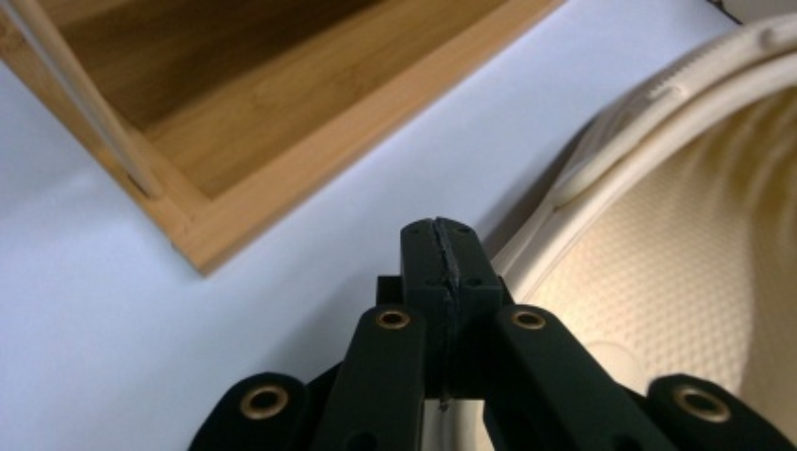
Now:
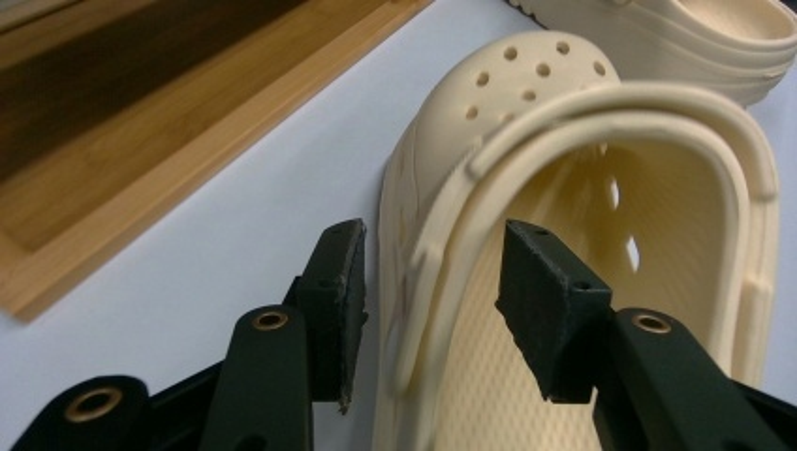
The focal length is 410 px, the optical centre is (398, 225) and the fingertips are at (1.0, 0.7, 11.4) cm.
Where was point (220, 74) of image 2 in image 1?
[386, 25]
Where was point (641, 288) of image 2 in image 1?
out of view
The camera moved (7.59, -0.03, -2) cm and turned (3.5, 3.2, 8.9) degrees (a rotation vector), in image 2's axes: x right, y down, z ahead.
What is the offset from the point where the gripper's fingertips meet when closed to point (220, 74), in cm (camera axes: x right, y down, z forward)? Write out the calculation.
Match in image 1: (386, 25)
Lens distortion: small
With the camera's turn undone = (386, 25) rotated by (-3.5, -3.2, -8.9) degrees = (335, 60)
Disparity in x = 335 - 220 = 115 px
Pixels from centre = 335 - 398 = -63 px
Depth = (focal length * move right - pixels from centre * move ahead) / disparity = (410 * 7.59 - (-63) * (-2)) / 115 = (3111.9 - 126) / 115 = 2985.9 / 115 = 26.0 cm
Right of the camera ≈ -11.3 cm
Down from the camera ≈ -9.7 cm
From the fingertips = (right, down, depth) - fingertips = (-11.3, -9.7, 26.0) - (1.0, 0.7, 11.4) = (-12.3, -10.4, 14.6) cm
If I closed now, would that point be between the fingertips? no
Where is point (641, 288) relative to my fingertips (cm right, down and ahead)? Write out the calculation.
Match in image 1: out of view, so can't triangulate
Depth by eye ≈ 16.2 cm
Right of the camera = (x - centre x) * depth / focal length = (641 - 398) * 16.2 / 410 = 9.6 cm
Down from the camera = (y - centre y) * depth / focal length = (288 - 225) * 16.2 / 410 = 2.5 cm
From the fingertips = (right, down, depth) - fingertips = (9.6, 2.5, 16.2) - (1.0, 0.7, 11.4) = (8.6, 1.8, 4.8) cm
If I closed now, would that point be between the fingertips? no
